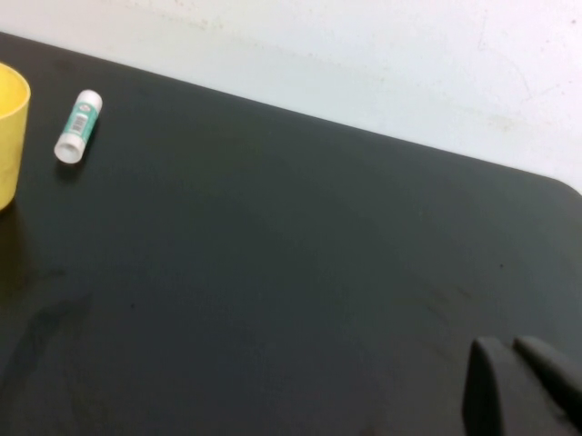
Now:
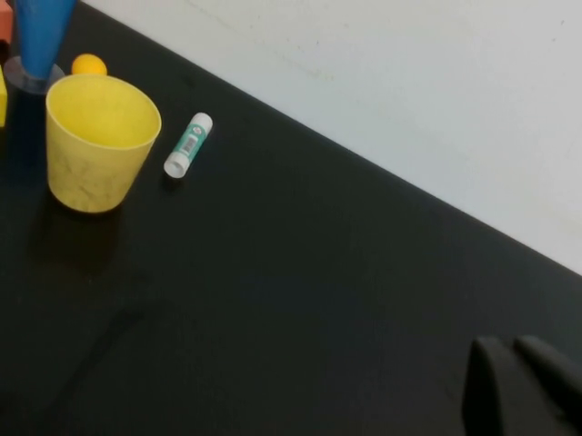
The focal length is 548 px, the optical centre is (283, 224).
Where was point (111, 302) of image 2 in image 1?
[24, 307]
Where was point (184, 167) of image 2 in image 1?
[79, 149]
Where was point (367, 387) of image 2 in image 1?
[345, 325]
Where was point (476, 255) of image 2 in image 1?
[417, 174]
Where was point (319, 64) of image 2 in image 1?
[203, 14]
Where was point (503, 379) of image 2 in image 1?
on the gripper
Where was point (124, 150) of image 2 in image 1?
out of view
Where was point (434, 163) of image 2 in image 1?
[350, 92]
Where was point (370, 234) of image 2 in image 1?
[306, 176]
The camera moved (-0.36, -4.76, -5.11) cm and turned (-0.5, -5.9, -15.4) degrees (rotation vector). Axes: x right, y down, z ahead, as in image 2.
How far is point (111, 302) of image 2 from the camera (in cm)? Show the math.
In image 1: (24, 307)
Lens distortion: small
Without the rotation = (24, 307) rotated by (0.5, 5.9, 15.4) degrees = (78, 237)
Parallax in y = 237 − 302 = -65 px
Pixels from centre = 237 − 224 = 13 px
Depth = (focal length × move down − pixels from centre × move ahead) ÷ parallax = (548 × (-4.76) − 13 × (-5.11)) ÷ (-65) = (-2608.48 − (-66.43)) ÷ (-65) = -2542.05 ÷ (-65) = 39.1 cm
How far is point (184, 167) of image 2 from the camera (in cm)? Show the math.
In image 1: (79, 149)
Lens distortion: small
Without the rotation = (79, 149) rotated by (0.5, 5.9, 15.4) degrees = (167, 104)
Parallax in y = 104 − 167 = -63 px
Pixels from centre = 104 − 224 = -120 px
Depth = (focal length × move down − pixels from centre × move ahead) ÷ parallax = (548 × (-4.76) − (-120) × (-5.11)) ÷ (-63) = (-2608.48 − 613.2) ÷ (-63) = -3221.68 ÷ (-63) = 51.1 cm
